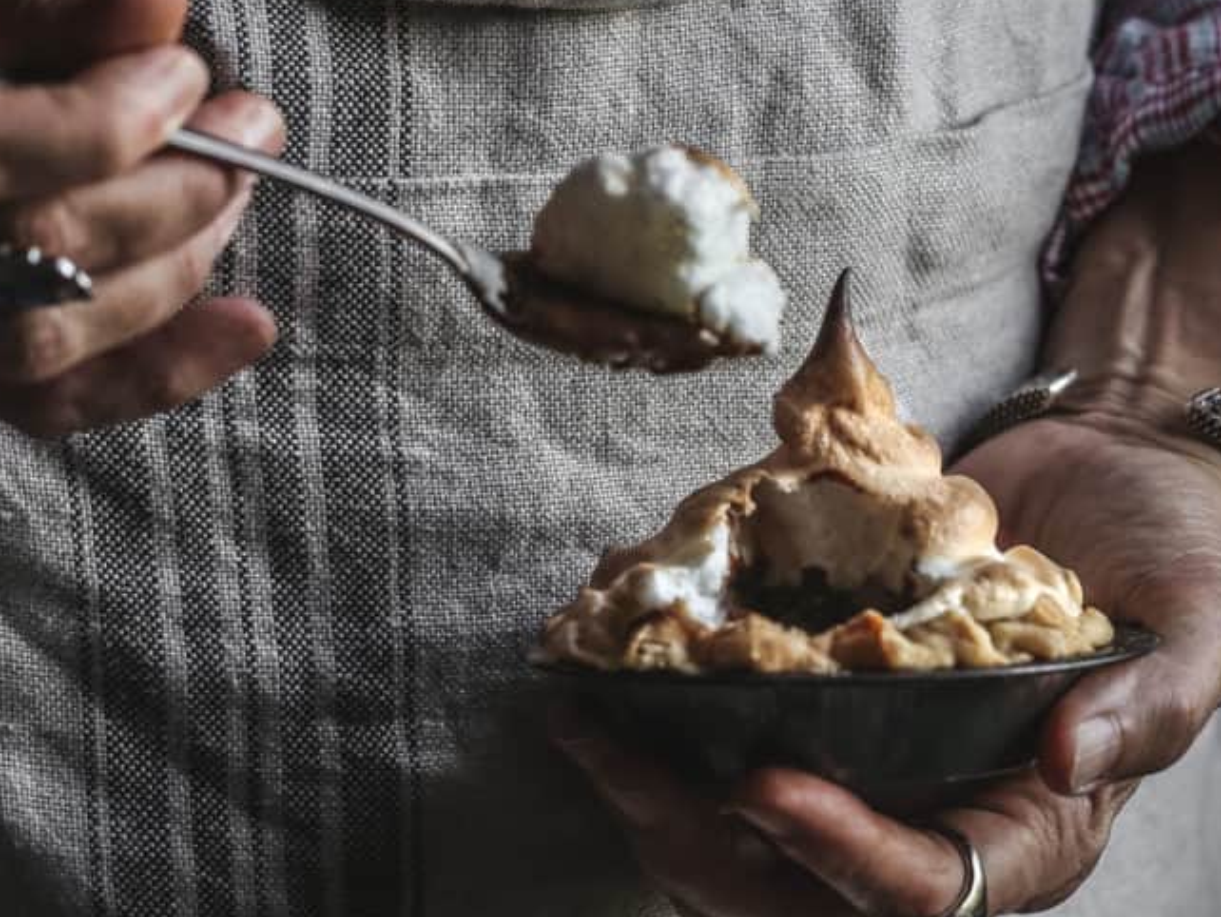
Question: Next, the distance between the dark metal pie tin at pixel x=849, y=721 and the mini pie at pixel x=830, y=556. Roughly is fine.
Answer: about 6cm

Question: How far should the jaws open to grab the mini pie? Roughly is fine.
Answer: about 10cm

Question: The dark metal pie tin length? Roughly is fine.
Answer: about 10cm

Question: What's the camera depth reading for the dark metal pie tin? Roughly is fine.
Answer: about 55cm

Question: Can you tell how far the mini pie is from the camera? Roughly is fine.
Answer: about 60cm

